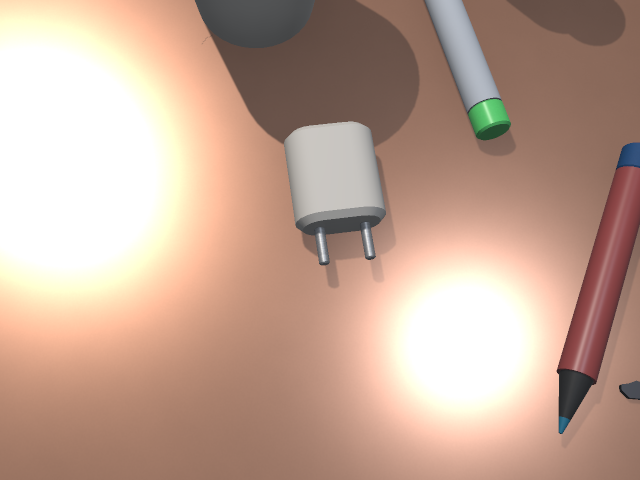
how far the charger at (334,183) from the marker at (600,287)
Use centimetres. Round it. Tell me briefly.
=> They're about 12 cm apart.
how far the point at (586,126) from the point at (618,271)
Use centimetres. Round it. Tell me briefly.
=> They're about 8 cm apart.
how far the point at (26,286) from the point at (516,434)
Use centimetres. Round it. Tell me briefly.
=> They're about 21 cm apart.
